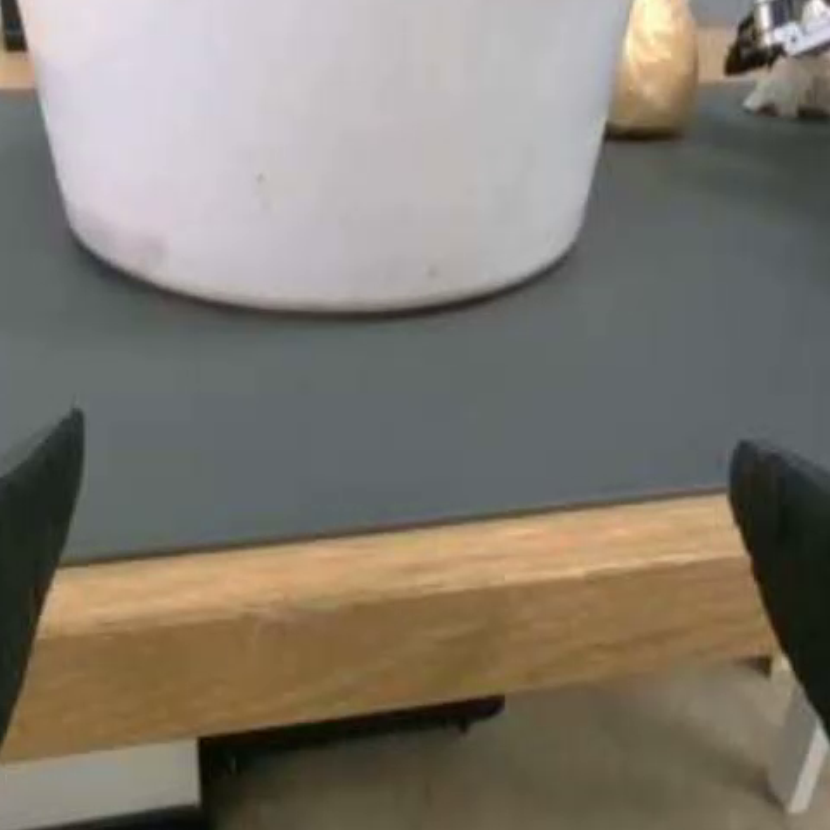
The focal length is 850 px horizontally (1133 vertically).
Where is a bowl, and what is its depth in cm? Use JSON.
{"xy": [322, 66], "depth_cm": 22.1}
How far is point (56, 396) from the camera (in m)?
0.218
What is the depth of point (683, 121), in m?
0.443
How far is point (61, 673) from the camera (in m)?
0.159
